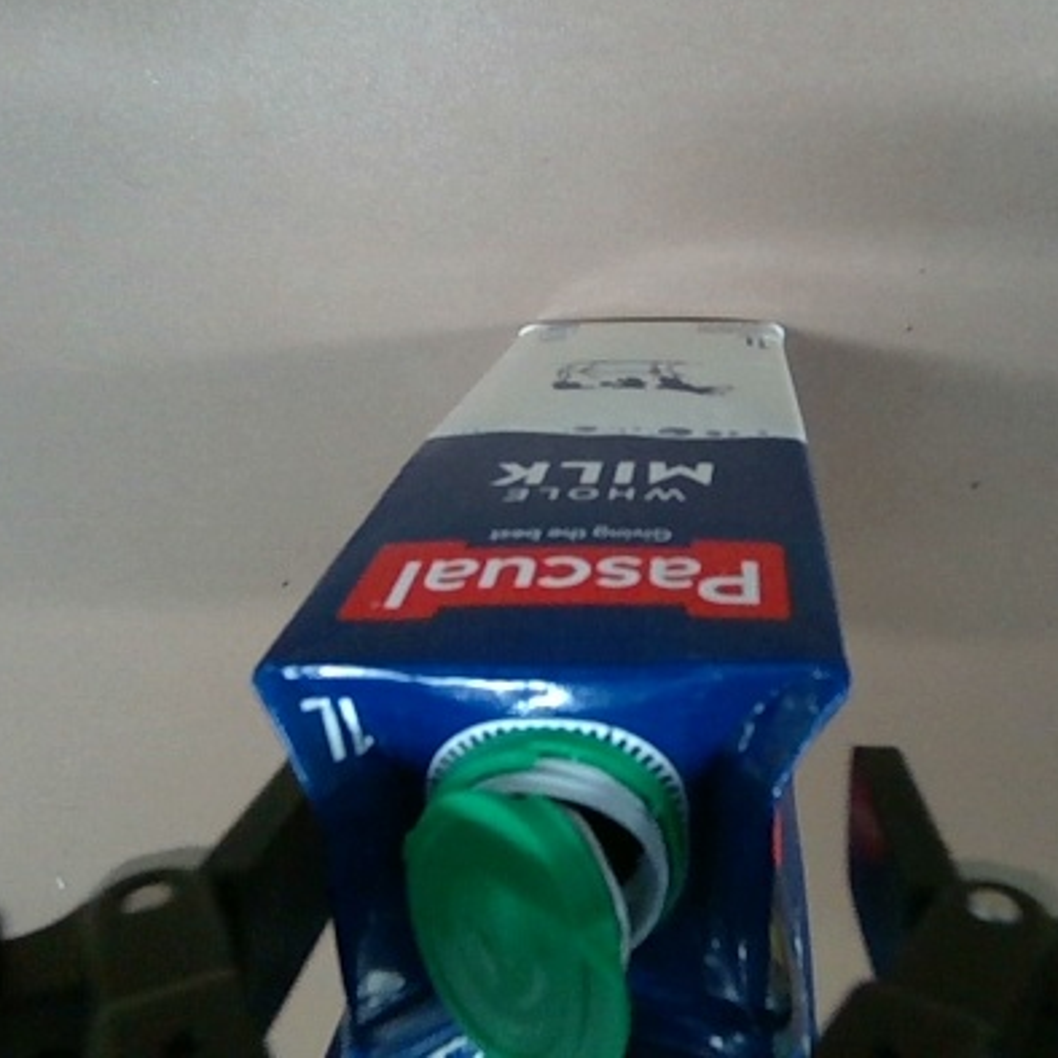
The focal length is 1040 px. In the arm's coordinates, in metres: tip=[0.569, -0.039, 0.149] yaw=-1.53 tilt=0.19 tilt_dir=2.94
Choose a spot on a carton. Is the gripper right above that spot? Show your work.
Carton: pixel (608, 549)
Spot straight below the gripper: (655, 492)
Error right in the picture ~ 0.003 m
Error up in the picture ~ 0.048 m, ignoring height (the point only appears below the landing spot because of the viewpoint)
Picture right, in the arm's axes = (cos(yaw), sin(yaw)) = (cos(-1.53), sin(-1.53)) = (0.041, -0.999)
Picture up, in the arm's axes = (-sin(yaw), cos(yaw)) = (0.999, 0.041)
Move = error right * picture right + error up * picture up = 0.003 * (0.041, -0.999) + 0.048 * (0.999, 0.041) = (0.048, -0.001) m
New position = tip + move = (0.569, -0.039) + (0.048, -0.001) = (0.617, -0.040) m
Length of the move = sqrt(0.048**2 + (-0.001)**2) = 0.048 m
Lined up (within 0.02 m)? 0.048 >= 0.02, so no
